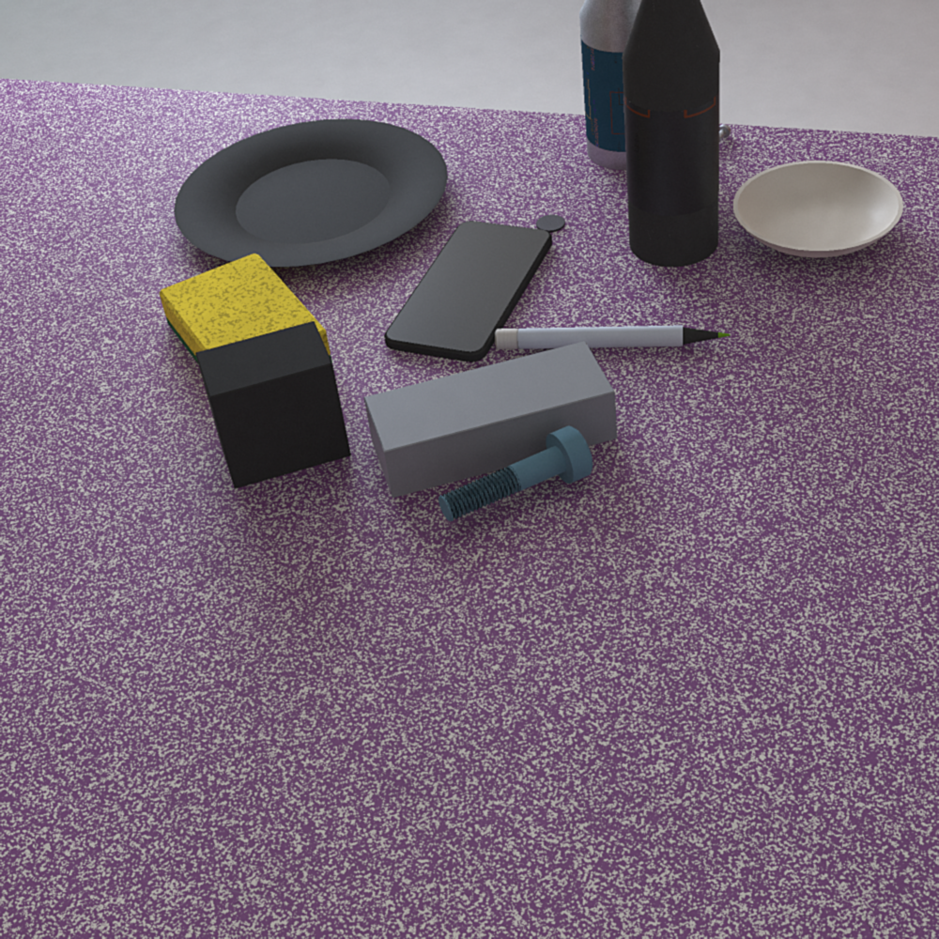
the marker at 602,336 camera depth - 951 mm
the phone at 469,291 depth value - 1005 mm
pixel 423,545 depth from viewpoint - 844 mm
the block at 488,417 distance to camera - 864 mm
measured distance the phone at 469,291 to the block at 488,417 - 167 mm
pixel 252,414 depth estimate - 864 mm
